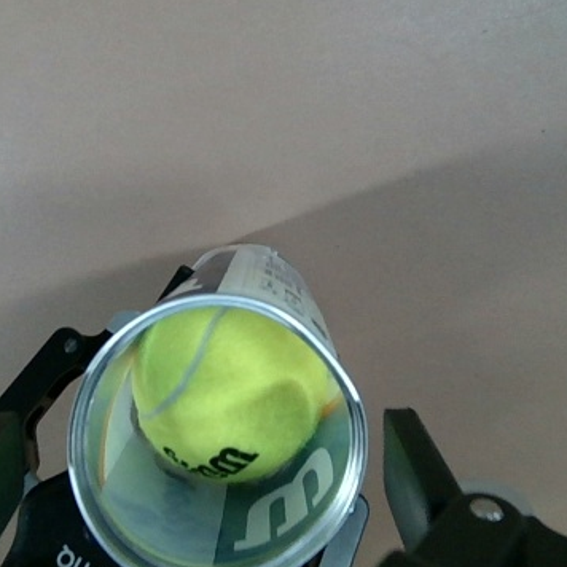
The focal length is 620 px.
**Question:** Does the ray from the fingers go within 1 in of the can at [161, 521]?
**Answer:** No.

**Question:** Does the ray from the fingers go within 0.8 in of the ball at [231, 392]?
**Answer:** Yes.

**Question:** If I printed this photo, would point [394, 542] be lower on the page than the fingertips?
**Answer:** Yes.

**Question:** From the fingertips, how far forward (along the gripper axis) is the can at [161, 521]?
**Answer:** 1.9 cm from the fingertips.

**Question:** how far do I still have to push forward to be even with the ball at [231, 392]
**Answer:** Estimated 2.4 cm.

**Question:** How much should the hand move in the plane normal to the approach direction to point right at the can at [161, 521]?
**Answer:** Move 1.4 cm to the left and 4.2 cm down.

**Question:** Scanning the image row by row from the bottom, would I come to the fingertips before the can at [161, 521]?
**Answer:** No.

